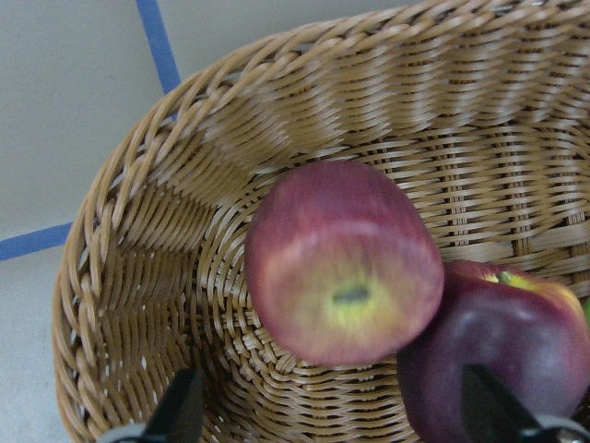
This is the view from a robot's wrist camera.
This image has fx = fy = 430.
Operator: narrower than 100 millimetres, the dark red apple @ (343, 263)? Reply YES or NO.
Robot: YES
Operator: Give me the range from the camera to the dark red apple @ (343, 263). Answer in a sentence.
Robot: It's 153 millimetres away.
